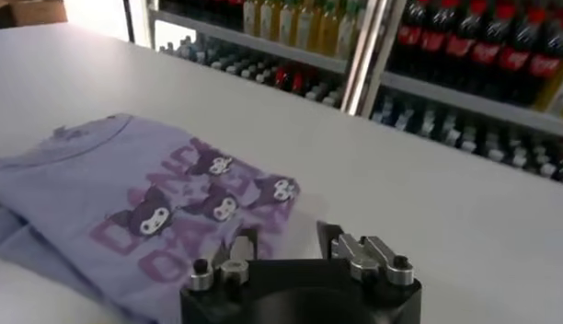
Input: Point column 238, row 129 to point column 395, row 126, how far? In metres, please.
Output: 0.75 metres
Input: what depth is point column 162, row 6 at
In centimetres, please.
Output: 127 centimetres
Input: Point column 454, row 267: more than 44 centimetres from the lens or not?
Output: no
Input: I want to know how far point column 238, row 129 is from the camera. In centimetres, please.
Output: 45 centimetres
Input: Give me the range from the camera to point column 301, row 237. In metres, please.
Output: 0.30 metres
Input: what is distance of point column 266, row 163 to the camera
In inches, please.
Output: 16 inches
